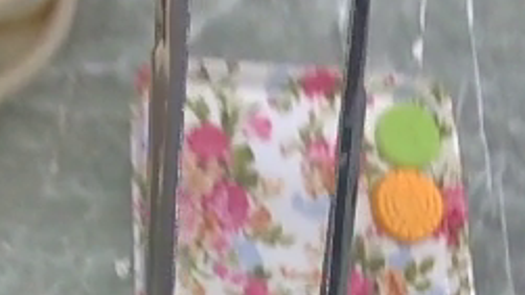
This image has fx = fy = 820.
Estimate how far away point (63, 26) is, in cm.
46.3
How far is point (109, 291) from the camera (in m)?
0.459
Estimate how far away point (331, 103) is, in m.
0.526
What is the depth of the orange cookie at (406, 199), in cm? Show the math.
Actual span ~ 4.6 cm
Edges: (406, 170), (406, 241)
Apparent span = 241 - 170 = 71 px
Distance from the camera = focal length * actual span / apparent span = 820 * 4.6 / 71 = 53.1 cm
